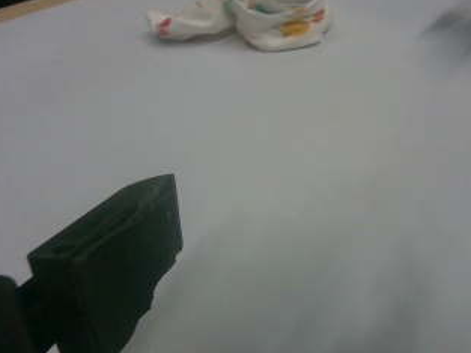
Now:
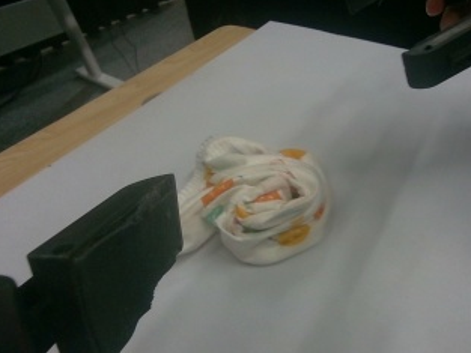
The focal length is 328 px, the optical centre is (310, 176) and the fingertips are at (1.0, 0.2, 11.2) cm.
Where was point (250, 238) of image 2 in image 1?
[260, 15]
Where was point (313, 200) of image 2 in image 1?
out of view
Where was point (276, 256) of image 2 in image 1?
[279, 44]
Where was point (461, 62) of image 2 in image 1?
out of view
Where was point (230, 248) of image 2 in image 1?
[243, 29]
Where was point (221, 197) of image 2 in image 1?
out of view
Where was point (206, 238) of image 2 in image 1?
[225, 27]
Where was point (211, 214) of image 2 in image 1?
out of view
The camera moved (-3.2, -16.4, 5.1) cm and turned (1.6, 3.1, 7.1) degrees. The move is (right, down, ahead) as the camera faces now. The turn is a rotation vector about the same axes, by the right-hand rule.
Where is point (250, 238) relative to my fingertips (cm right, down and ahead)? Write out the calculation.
Same point in image 1: (260, 15)
Lens distortion: small
With the camera's turn undone = (260, 15) rotated by (-1.6, -3.1, -7.1) degrees = (223, 33)
Shift in y = 33 - 238 = -205 px
Pixels from centre = 33 - 176 = -143 px
Depth = (focal length * move down - pixels from centre * move ahead) / shift = (328 * (-16.4) - (-143) * 5.1) / (-205) = (-5379.2 - (-729.3)) / (-205) = -4649.9 / (-205) = 22.7 cm
Right of the camera = (x - centre x) * depth / focal length = (250 - 310) * 22.7 / 328 = -4.2 cm
Down from the camera = (y - centre y) * depth / focal length = (238 - 176) * 22.7 / 328 = 4.3 cm
Offset = (right, down, depth) - fingertips = (-4.2, 4.3, 22.7) - (1.0, 0.2, 11.2) = (-5.2, 4.1, 11.5) cm
Between the fingers? no
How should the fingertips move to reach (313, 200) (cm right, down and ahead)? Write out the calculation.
Same point in image 1: out of view, so can't triangulate
Depth: about 23.5 cm
Right of the camera = (x - centre x) * depth / focal length = (313 - 310) * 23.5 / 328 = 0.2 cm
Down from the camera = (y - centre y) * depth / focal length = (200 - 176) * 23.5 / 328 = 1.7 cm
Offset = (right, down, depth) - fingertips = (0.2, 1.7, 23.5) - (1.0, 0.2, 11.2) = (-0.8, 1.5, 12.3) cm
Between the fingers? no
